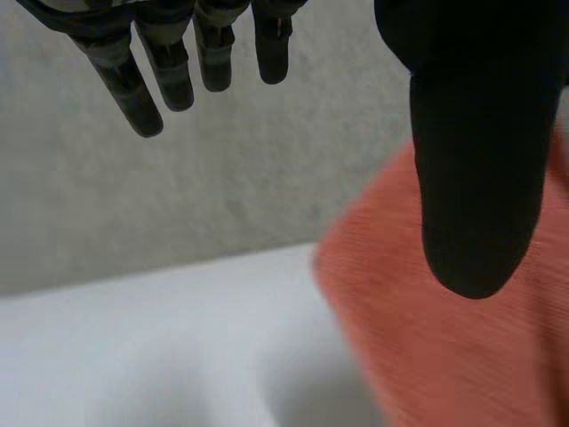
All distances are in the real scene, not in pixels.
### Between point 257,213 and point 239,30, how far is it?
I get 36.3 cm.

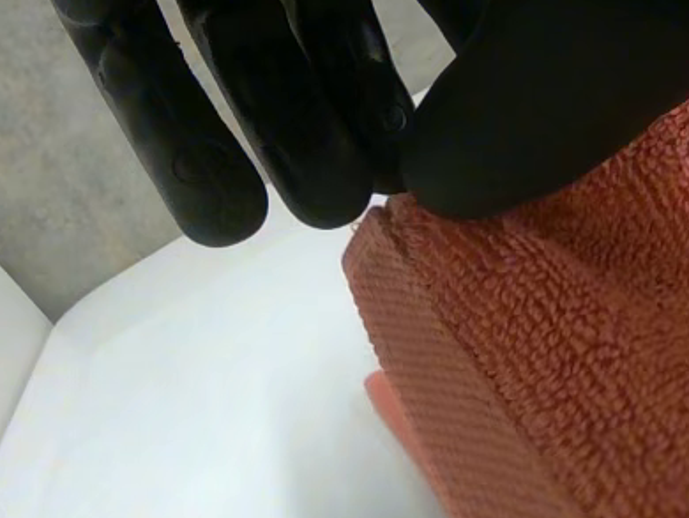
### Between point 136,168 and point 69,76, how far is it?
I get 9.5 cm.

